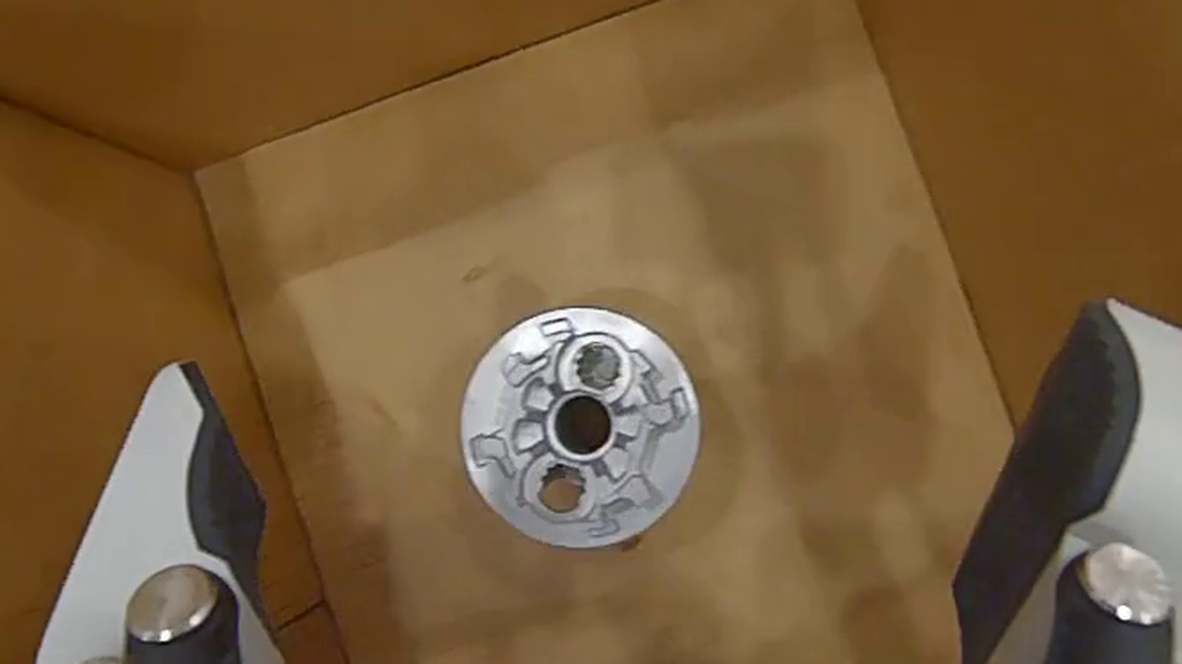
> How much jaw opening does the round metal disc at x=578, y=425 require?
About 5.8 cm.
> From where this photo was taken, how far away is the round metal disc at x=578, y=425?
About 21.0 cm.
